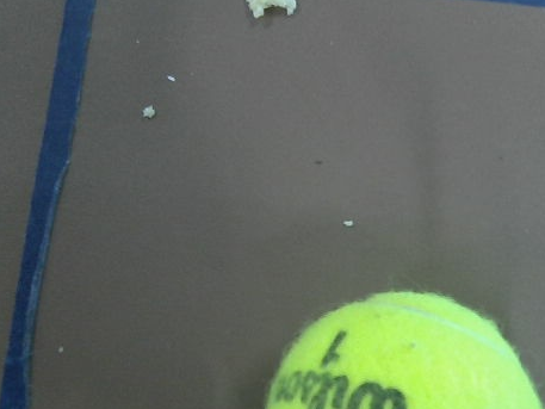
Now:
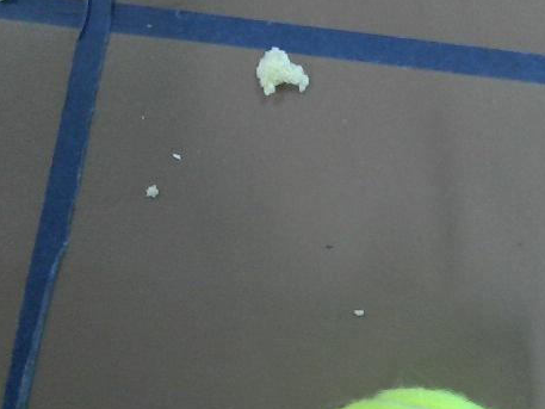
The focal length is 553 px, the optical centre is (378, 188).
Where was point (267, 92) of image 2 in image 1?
[256, 15]
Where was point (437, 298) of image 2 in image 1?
[421, 209]
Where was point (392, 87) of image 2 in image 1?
[377, 10]
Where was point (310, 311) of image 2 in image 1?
[302, 223]
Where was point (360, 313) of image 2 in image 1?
[349, 223]
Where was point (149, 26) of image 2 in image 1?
out of view
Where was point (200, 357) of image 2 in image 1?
[199, 266]
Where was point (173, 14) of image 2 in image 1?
out of view
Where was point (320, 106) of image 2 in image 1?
[307, 29]
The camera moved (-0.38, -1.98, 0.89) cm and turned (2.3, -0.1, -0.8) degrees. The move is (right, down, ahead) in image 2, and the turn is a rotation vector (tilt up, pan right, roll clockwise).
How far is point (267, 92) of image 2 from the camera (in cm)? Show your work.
Same point in image 1: (256, 15)
Lens distortion: small
With the camera's turn undone = (256, 15) rotated by (-2.3, 0.1, 0.8) degrees = (261, 37)
Disparity in y = 37 - 92 = -55 px
Pixels from centre = 37 - 188 = -151 px
Depth = (focal length * move down - pixels from centre * move ahead) / disparity = (553 * (-1.98) - (-151) * 0.89) / (-55) = (-1094.94 - (-134.39)) / (-55) = -960.55 / (-55) = 17.5 cm
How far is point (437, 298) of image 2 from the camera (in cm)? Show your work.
Same point in image 1: (421, 209)
Lens distortion: small
With the camera's turn undone = (421, 209) rotated by (-2.3, 0.1, 0.8) degrees = (422, 232)
Disparity in y = 232 - 298 = -66 px
Pixels from centre = 232 - 188 = 44 px
Depth = (focal length * move down - pixels from centre * move ahead) / disparity = (553 * (-1.98) - 44 * 0.89) / (-66) = (-1094.94 - 39.16) / (-66) = -1134.1 / (-66) = 17.2 cm
